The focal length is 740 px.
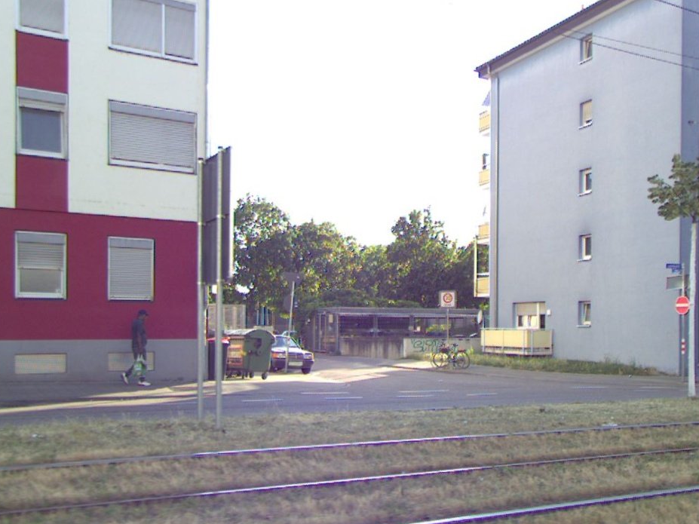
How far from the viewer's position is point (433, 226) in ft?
207

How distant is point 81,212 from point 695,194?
1378 centimetres

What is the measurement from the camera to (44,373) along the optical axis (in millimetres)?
17410

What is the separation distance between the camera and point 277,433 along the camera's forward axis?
7.96 meters

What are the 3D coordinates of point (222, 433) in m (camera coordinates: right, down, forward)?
(-1.36, 1.76, 7.84)

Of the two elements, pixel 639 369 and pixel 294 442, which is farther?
pixel 639 369

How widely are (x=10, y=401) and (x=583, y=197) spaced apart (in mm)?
25811

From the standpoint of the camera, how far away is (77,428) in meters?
8.13

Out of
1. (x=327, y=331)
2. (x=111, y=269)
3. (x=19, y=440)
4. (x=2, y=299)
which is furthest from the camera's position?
(x=327, y=331)

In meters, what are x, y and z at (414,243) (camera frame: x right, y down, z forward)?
(5.48, -1.50, 63.27)

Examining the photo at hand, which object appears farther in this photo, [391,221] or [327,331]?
[391,221]

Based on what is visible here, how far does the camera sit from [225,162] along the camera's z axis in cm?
940

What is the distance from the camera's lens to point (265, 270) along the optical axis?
180 feet

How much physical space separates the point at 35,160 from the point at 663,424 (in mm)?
14637

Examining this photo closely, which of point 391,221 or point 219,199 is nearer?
point 219,199

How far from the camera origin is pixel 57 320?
17.6 m

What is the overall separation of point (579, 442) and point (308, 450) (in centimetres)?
305

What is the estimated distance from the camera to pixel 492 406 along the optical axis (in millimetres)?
11247

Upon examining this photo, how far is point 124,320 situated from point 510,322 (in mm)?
21113

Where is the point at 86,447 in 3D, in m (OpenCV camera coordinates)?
(-2.43, 1.64, 6.72)

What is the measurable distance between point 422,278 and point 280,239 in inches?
489

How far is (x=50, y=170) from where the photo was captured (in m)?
17.7

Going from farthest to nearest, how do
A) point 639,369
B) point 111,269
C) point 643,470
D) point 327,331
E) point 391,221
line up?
point 391,221, point 327,331, point 639,369, point 111,269, point 643,470
